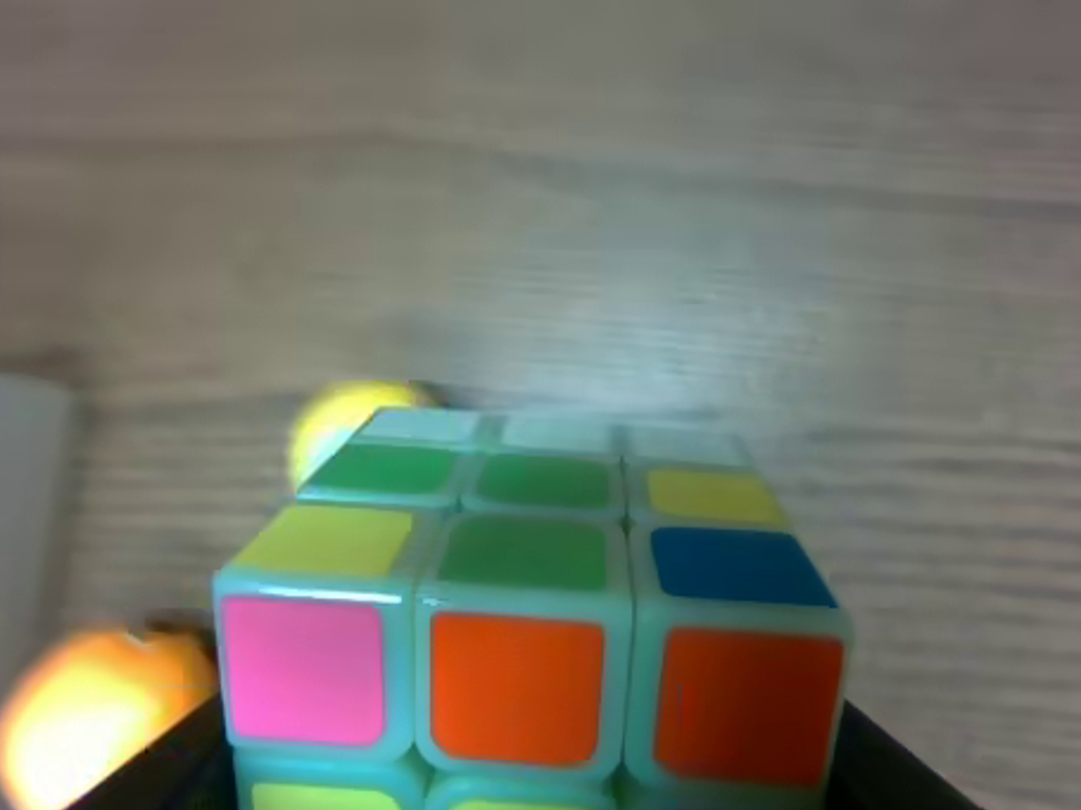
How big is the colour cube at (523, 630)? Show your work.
Physical size ≈ 2.4 cm
Edges: (515, 770), (530, 517)
Size in the image = √((530 - 515)² + (770 - 517)²) = 253 px
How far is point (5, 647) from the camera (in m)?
0.293
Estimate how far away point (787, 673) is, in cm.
6.4
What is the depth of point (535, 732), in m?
0.068
